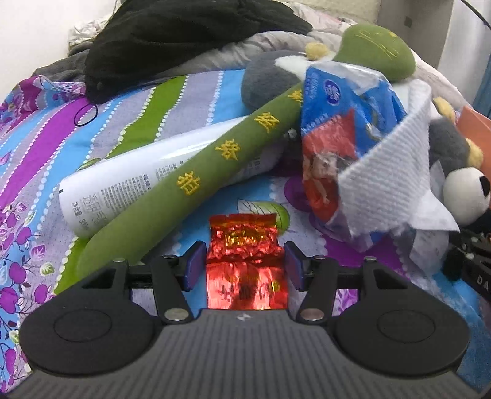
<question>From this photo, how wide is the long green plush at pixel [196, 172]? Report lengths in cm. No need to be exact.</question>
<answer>3 cm</answer>
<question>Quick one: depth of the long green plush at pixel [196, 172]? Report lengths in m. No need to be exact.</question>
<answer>0.16 m</answer>
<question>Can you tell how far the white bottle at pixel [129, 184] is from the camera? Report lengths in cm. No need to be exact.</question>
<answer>16 cm</answer>
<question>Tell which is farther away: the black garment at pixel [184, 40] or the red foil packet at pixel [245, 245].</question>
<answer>The black garment</answer>
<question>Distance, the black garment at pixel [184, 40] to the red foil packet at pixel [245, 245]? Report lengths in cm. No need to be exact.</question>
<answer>37 cm</answer>
